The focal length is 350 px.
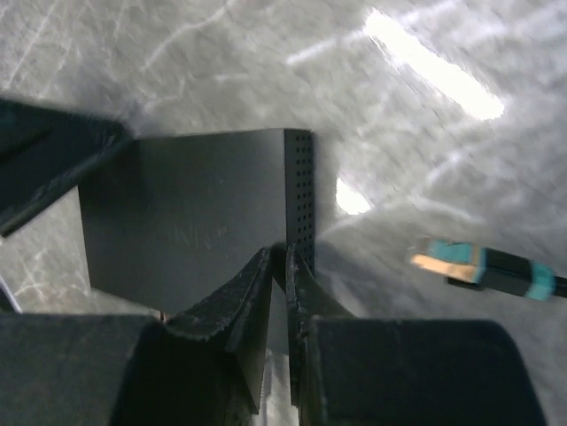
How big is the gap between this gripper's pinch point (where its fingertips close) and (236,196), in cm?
3.2

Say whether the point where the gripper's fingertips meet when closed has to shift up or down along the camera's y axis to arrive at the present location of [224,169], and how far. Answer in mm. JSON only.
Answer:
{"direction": "up", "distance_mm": 37}

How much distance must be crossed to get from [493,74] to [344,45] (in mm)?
59

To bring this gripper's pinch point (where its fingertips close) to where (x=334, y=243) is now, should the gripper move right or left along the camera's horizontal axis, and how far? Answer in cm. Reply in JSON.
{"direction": "right", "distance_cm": 2.6}

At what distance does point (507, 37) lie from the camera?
0.388ft

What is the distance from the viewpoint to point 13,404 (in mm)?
30

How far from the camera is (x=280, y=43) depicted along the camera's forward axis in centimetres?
16.2

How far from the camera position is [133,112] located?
223 mm

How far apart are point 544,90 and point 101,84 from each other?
24.8cm

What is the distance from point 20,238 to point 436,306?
377mm

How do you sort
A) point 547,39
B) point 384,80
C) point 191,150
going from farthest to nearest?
point 191,150 > point 384,80 > point 547,39

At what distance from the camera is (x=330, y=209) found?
0.535 feet

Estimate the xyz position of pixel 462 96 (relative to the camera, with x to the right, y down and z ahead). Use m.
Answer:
(0.064, -0.042, 0.128)

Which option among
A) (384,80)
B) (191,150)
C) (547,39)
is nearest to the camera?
(547,39)

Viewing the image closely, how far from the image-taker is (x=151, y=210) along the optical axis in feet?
0.62

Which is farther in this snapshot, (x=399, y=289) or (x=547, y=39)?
(x=399, y=289)

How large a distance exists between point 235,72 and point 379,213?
101mm

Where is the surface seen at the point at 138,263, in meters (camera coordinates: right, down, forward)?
(-0.089, 0.030, 0.203)

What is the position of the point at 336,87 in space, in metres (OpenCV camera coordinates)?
(0.020, -0.054, 0.152)

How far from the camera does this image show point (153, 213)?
7.46 inches

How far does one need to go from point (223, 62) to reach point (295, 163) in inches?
2.94

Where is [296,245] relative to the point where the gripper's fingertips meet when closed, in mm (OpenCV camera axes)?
(8, -3, 5)

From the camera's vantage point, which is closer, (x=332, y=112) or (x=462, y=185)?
(x=462, y=185)

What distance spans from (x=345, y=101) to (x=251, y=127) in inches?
2.04

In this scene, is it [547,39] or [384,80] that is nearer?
[547,39]

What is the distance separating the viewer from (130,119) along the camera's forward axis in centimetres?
22.5

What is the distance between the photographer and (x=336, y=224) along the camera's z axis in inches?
6.41
